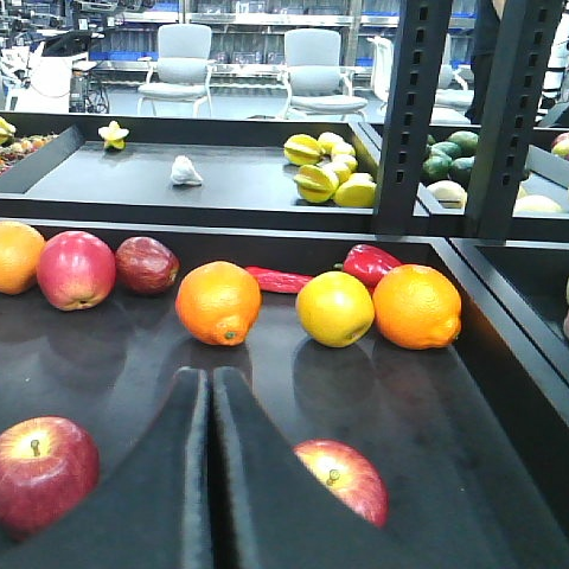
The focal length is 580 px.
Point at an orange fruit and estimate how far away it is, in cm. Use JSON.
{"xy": [217, 305], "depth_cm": 59.6}
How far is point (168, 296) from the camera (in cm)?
74.2
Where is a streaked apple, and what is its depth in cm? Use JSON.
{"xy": [77, 263], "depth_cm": 66.4}
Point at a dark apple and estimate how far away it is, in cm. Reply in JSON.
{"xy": [40, 467], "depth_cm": 38.4}
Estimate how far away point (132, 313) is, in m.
0.70
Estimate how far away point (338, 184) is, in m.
1.12
